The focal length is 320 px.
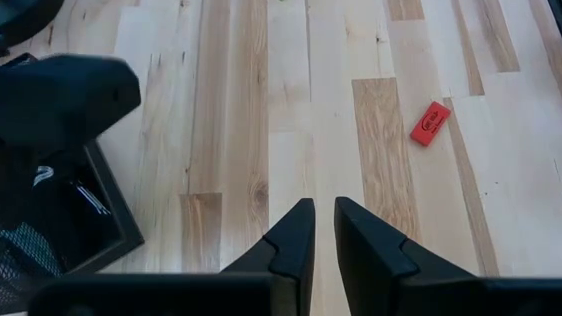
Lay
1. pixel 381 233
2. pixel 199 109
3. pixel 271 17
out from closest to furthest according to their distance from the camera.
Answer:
pixel 381 233
pixel 199 109
pixel 271 17

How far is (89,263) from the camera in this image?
0.933ft

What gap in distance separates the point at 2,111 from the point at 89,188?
7.33 inches

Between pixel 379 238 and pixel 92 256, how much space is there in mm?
290

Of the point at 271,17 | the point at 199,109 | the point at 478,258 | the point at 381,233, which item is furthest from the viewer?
the point at 271,17

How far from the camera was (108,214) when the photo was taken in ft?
0.979

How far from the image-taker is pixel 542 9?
34.6cm

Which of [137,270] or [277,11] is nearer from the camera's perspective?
[137,270]

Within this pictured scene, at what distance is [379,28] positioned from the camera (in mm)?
354

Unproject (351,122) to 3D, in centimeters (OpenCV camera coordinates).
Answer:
(7.0, -3.5, 31.9)

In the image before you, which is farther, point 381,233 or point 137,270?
point 137,270

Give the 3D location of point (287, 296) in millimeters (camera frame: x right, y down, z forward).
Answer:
(1, 19, 44)

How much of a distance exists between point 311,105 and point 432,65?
0.448 feet

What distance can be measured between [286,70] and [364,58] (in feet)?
0.277

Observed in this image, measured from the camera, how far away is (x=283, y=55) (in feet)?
1.153

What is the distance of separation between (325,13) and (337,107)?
0.398 ft

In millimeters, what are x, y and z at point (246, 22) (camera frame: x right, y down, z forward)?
(-39, -155, 370)

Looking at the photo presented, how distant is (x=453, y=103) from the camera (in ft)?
1.040

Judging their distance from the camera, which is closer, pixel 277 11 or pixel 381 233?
pixel 381 233

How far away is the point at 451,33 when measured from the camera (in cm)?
34.5

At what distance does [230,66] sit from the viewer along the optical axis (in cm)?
35.1

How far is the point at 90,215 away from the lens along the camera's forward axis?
0.299 metres

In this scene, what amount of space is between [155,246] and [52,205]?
10.2 centimetres
